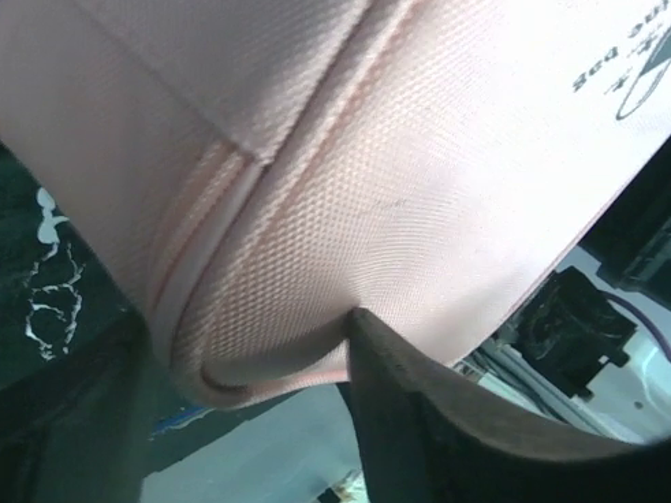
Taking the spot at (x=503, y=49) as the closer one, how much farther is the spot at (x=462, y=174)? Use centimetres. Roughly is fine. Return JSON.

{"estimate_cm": 2}

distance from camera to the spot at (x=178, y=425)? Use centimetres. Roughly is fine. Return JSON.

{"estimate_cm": 35}

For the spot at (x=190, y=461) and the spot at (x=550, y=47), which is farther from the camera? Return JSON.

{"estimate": "spot at (x=190, y=461)"}

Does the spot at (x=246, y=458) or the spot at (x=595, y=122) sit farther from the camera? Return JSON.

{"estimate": "spot at (x=246, y=458)"}

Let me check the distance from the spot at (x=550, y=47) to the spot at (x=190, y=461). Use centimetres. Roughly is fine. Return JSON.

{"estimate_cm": 37}

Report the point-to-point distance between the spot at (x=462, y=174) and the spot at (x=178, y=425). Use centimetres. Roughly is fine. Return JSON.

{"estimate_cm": 28}

